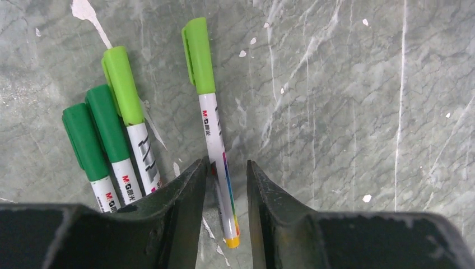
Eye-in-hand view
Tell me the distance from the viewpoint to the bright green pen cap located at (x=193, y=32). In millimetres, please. 133 millimetres
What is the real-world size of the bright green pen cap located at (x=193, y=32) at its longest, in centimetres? 4.1 centimetres
